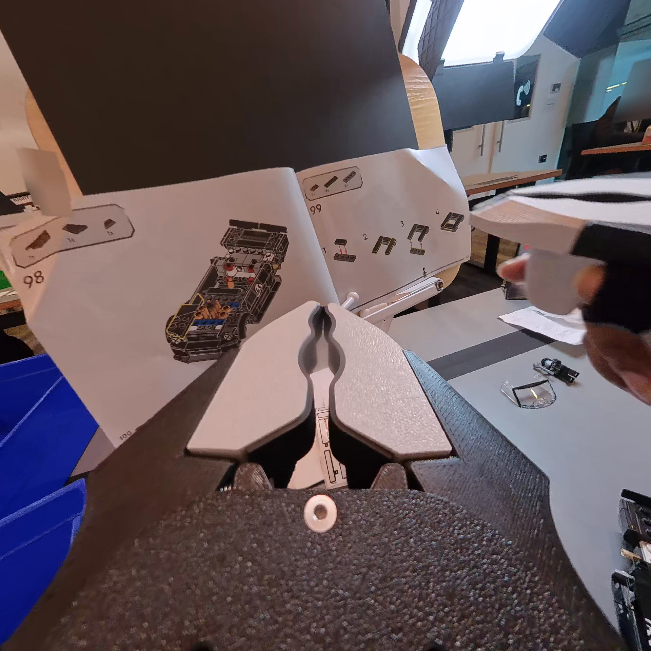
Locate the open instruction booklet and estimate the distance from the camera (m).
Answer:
(211, 281), 0.178 m

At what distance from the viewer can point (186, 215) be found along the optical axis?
16.6cm

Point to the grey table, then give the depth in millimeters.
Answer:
(563, 458), 270 millimeters

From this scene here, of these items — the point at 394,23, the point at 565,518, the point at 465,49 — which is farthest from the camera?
the point at 394,23

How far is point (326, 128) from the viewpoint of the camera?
226 mm

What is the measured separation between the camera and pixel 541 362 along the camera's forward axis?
0.377m

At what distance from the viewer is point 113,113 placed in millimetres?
167

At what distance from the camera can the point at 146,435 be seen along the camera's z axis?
0.066 metres

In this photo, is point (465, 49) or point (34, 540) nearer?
point (34, 540)

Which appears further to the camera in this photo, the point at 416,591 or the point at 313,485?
the point at 313,485

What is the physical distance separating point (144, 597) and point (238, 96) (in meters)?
0.259

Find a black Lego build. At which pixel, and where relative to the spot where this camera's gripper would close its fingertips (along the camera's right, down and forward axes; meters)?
(634, 549), offset (0.226, 0.173, 0.055)

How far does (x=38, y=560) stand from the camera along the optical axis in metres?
0.210

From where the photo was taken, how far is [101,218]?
142 mm

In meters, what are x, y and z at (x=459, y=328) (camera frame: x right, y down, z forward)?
(0.241, 0.006, 0.491)

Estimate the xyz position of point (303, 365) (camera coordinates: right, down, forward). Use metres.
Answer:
(-0.007, 0.013, 0.091)

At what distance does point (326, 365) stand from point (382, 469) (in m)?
0.172

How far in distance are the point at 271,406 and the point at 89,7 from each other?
256 millimetres

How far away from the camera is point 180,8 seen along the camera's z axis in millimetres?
178

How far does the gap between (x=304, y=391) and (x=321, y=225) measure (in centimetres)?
18.0
